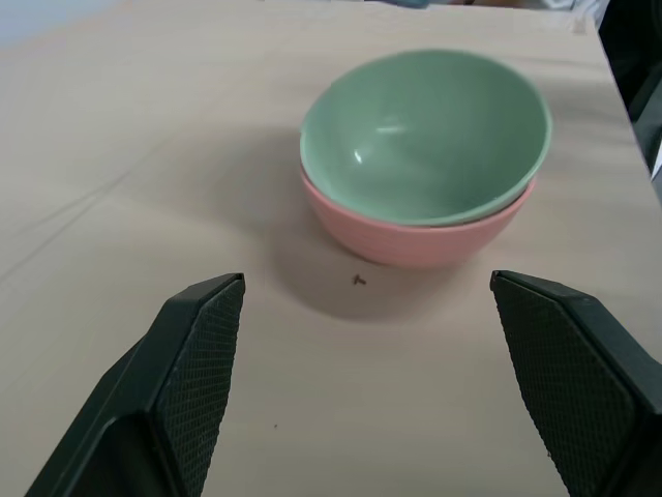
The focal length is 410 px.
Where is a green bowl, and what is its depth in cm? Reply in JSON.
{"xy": [428, 137], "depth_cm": 28.1}
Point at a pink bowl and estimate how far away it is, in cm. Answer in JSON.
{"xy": [380, 242], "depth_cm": 20.7}
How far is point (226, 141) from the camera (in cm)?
36.3
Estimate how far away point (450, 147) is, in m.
0.275
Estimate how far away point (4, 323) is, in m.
0.235
